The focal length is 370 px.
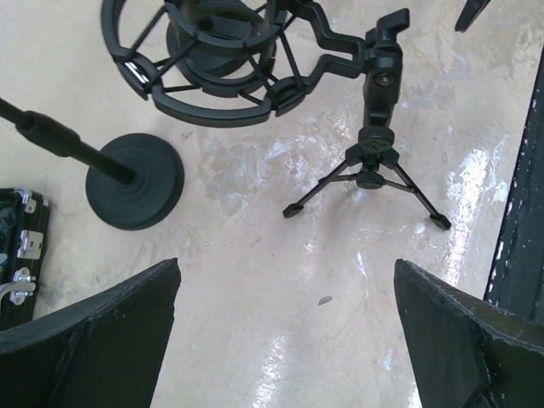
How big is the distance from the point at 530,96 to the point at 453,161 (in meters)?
0.109

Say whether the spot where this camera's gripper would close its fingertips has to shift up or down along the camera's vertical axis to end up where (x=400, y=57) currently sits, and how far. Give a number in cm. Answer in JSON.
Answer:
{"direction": "up", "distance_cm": 9.9}

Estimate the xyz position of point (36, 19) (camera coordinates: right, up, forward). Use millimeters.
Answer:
(-311, 244, 514)

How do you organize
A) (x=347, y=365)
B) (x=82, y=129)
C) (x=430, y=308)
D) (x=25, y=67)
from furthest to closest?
(x=25, y=67) → (x=82, y=129) → (x=347, y=365) → (x=430, y=308)

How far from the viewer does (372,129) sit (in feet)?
0.692

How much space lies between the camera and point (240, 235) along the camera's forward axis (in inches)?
15.24

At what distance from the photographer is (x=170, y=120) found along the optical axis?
0.437 metres

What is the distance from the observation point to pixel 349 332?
0.343 metres

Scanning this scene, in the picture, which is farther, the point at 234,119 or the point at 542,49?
the point at 542,49

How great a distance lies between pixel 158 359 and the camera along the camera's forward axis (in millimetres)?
127

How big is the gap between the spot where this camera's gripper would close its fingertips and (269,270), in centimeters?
22.9

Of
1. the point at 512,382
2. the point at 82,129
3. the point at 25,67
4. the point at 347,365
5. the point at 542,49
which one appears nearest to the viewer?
the point at 512,382

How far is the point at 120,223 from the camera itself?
40.4 centimetres

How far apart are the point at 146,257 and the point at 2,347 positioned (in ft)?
1.129

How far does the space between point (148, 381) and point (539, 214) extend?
365mm

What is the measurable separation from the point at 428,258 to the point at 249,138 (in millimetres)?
227

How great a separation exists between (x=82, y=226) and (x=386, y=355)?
1.154 feet

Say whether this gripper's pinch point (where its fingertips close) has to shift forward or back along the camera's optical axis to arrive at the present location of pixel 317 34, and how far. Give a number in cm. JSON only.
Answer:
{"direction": "forward", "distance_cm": 3.6}

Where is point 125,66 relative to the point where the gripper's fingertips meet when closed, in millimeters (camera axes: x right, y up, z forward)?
(-68, 84, 12)

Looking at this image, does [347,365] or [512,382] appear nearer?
[512,382]

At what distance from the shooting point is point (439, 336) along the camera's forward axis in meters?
0.095

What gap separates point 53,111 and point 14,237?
0.546 feet

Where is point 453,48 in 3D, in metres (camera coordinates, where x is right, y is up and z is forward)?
(0.201, 0.173, 0.387)

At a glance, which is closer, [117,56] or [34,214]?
[117,56]

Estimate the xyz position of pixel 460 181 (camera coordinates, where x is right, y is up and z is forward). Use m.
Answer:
(0.191, 0.023, 0.353)

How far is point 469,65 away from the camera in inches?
14.89

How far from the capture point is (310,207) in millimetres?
379
